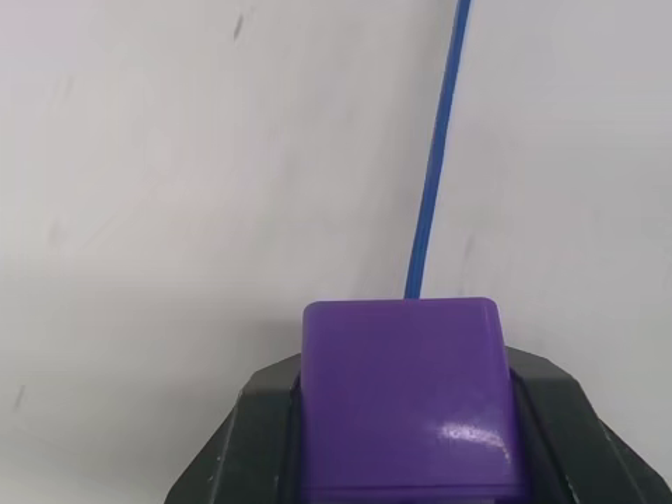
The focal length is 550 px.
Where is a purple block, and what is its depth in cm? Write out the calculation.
Pixel: (408, 409)
Opposite edges: (302, 427), (514, 421)
Apparent span = √((514 - 302)² + (427 - 421)²) = 212 px
Real span ≈ 2.8 cm
Distance from the camera = focal length × real span / apparent span = 550 × 2.8 / 212 = 7.3 cm
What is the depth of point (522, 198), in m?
0.116
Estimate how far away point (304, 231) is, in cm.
11.8
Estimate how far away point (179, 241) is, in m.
0.119
